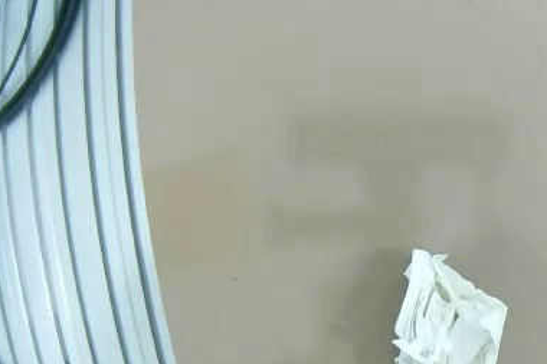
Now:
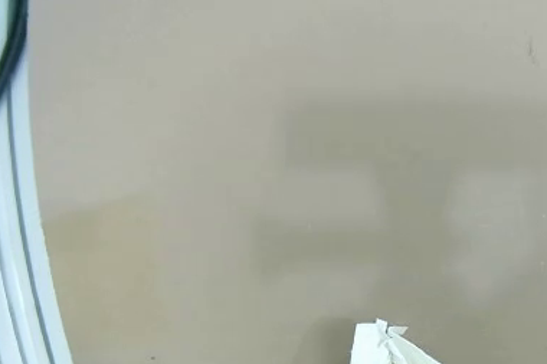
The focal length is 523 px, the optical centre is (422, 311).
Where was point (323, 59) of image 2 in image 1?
[389, 57]
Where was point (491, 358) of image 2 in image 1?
[506, 282]
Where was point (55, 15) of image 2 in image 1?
[160, 0]
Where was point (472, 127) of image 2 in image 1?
[496, 112]
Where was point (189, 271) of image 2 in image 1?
[276, 209]
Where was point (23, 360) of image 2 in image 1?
[56, 318]
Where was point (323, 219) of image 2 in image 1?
[385, 173]
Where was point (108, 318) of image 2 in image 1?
[200, 247]
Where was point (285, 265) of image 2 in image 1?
[355, 206]
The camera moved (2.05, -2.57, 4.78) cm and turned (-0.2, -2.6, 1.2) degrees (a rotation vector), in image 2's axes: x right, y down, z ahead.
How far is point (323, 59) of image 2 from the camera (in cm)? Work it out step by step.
Same point in image 1: (389, 57)
Lens distortion: too large to triangulate
Depth by eye ≈ 12.7 cm
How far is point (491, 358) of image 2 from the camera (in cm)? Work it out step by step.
Same point in image 1: (506, 282)
Lens distortion: small
Corrected for the turn = (506, 282) rotated by (0.2, 2.6, -1.2) degrees = (530, 278)
Shift in y = 278 − 358 = -80 px
Pixels from centre = 278 − 311 = -33 px
Depth = (focal length × move down − pixels from centre × move ahead) / shift = (523 × (-2.57) − (-33) × 4.78) / (-80) = (-1344.11 − (-157.74)) / (-80) = -1186.37 / (-80) = 14.8 cm
